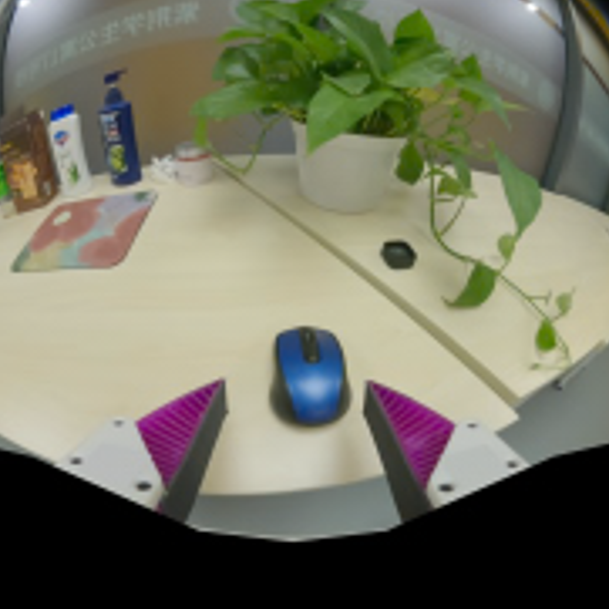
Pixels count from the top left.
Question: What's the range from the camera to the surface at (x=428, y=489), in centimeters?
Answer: 7.1 cm

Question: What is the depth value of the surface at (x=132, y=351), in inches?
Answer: 9.7 in

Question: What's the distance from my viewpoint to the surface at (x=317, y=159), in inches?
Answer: 14.6 in

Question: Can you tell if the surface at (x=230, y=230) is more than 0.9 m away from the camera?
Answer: No

